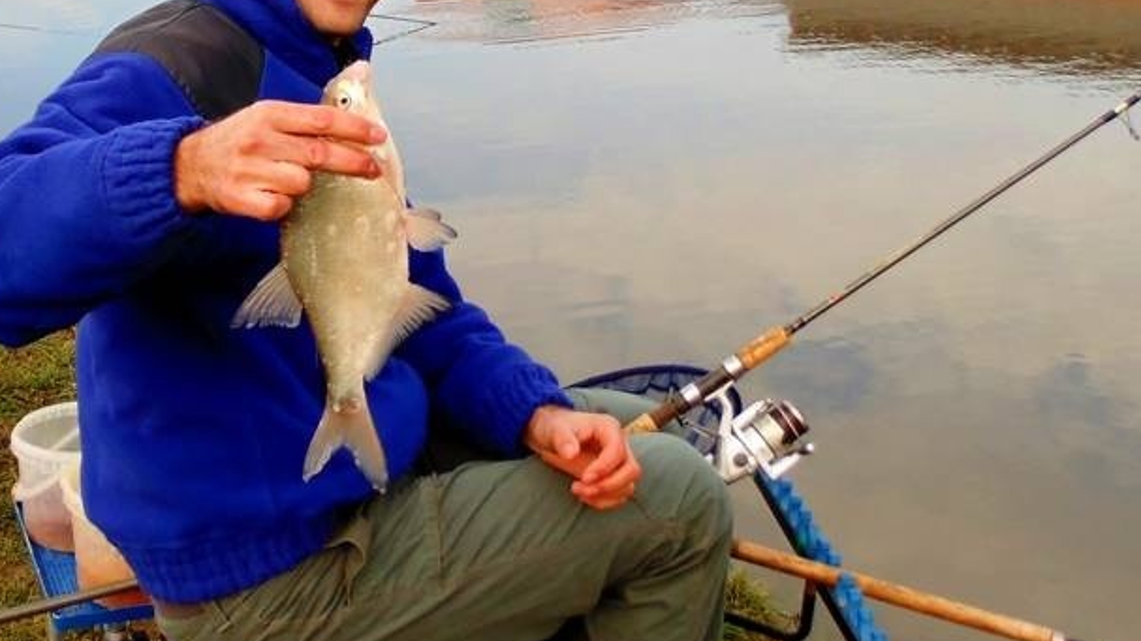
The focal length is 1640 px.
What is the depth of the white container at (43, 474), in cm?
358.8
